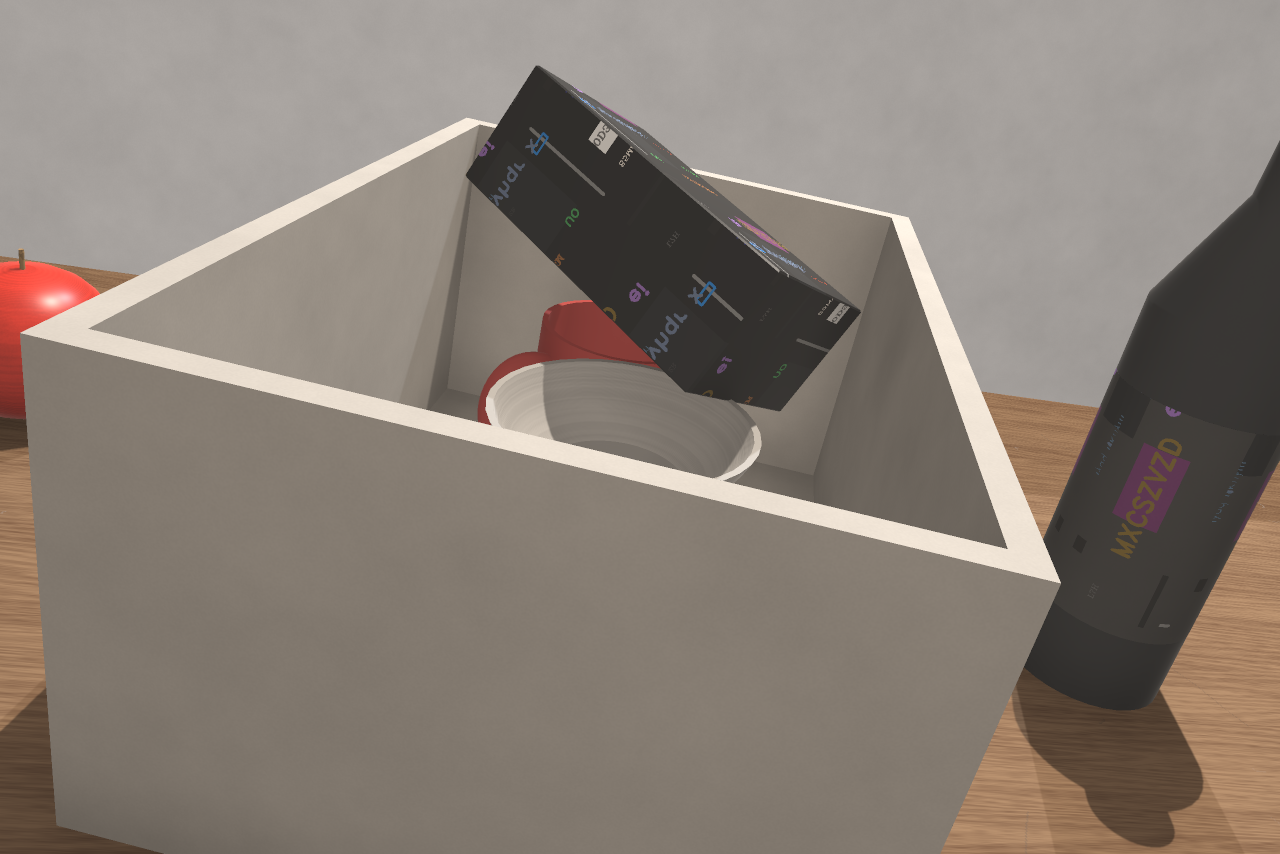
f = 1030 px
[request] Is the box at (659, 248) more distant from the camera than 20 centimetres?
[reply] yes
[request] The spot at (523, 677) — depth, in cm?
[reply] approx. 27.8 centimetres
[request] Looking at this photo, would you say the spot at (1002, 352) is nearer to the camera than the bowl at (627, 415)?
[reply] no
[request] Which is closer to where the photo was taken from, the spot at (814, 704) or the spot at (759, 186)?
[reply] the spot at (814, 704)
[request] Checking: how far is the spot at (922, 517) from my camera right now, in cm?
[reply] approx. 34.6 centimetres
[request] farther from camera: the spot at (537, 406) than the spot at (941, 612)?
[reply] yes
